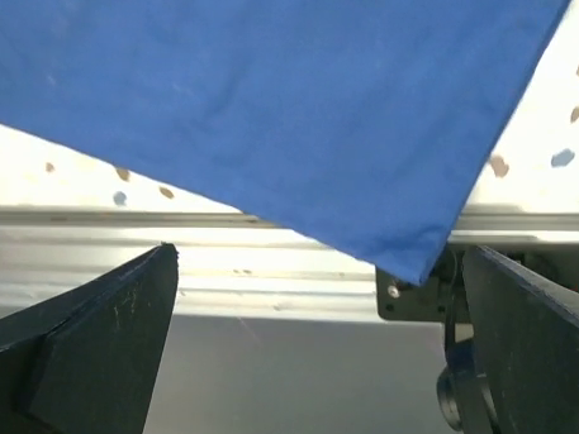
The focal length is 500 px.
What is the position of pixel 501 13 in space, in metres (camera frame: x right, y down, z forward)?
(0.122, -0.117, 0.273)

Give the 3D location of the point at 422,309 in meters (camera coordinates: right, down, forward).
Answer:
(0.104, 0.072, 0.385)

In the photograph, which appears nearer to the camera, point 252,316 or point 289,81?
point 289,81

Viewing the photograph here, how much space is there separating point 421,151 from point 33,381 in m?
0.29

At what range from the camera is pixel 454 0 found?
27.6 centimetres

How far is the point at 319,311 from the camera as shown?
0.42 meters

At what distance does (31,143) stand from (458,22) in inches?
12.95

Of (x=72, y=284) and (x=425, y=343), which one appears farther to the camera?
(x=72, y=284)

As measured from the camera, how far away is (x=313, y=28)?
304 millimetres

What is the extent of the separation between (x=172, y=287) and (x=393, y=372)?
0.33 m

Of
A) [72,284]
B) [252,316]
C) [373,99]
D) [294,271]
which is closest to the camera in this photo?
[373,99]

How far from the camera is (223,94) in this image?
1.116 ft

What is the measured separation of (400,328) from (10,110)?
1.145 feet

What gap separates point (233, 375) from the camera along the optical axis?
479 mm

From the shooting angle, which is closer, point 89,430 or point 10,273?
point 89,430

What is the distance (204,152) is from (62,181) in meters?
0.13

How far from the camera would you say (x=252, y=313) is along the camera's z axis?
43.6 cm

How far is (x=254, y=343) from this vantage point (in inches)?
17.86

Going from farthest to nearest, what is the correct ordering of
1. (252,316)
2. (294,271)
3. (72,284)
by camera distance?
(72,284) > (252,316) > (294,271)

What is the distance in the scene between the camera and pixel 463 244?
0.36m

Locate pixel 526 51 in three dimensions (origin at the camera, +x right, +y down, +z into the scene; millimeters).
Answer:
(139, -98, 280)

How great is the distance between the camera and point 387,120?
32.3 cm

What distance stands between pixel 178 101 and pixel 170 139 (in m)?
0.03
